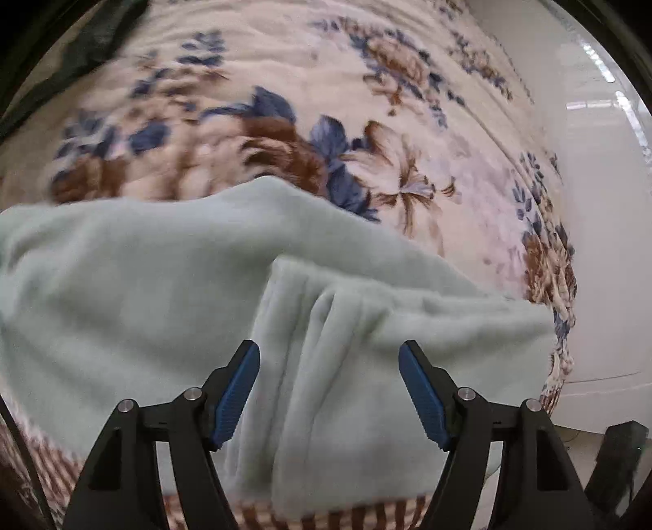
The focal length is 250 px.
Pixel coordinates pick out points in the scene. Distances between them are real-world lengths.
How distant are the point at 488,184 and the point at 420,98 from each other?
0.14m

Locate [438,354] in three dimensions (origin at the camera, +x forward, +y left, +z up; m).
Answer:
(0.153, -0.077, -0.055)

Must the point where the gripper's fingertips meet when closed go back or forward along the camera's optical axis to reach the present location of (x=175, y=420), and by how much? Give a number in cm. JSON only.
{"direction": "back", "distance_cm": 7.3}

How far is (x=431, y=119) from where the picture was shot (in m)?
0.24

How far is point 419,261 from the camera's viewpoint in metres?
0.19

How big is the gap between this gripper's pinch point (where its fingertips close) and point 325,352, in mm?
11

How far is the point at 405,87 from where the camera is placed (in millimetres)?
233

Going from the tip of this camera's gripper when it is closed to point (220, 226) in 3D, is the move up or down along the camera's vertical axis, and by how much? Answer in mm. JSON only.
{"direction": "up", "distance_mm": 63}

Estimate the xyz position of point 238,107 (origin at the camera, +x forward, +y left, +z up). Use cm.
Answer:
(17.9, 8.0, 15.1)

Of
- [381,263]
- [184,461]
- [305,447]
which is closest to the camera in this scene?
[184,461]

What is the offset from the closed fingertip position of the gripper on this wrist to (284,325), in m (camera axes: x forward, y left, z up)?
(0.010, 0.024, 0.005)

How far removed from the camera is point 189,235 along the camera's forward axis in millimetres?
130

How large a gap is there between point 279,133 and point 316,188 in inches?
2.44

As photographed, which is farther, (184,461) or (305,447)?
(305,447)

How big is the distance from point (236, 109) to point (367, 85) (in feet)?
0.48

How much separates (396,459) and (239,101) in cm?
31.5

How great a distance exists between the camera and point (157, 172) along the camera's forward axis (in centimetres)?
15.5

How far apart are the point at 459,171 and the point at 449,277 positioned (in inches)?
5.50

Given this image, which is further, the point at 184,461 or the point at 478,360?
the point at 478,360

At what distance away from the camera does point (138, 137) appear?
0.15 m

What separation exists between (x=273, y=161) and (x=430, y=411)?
19.9cm

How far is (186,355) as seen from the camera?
5.09 inches

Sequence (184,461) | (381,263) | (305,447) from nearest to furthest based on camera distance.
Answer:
(184,461), (305,447), (381,263)

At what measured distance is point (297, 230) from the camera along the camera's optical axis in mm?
153

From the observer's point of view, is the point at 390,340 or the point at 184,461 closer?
the point at 184,461

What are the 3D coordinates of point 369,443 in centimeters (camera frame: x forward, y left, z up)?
(13.1, -2.8, -10.8)

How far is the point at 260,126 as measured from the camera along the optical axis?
0.18 metres
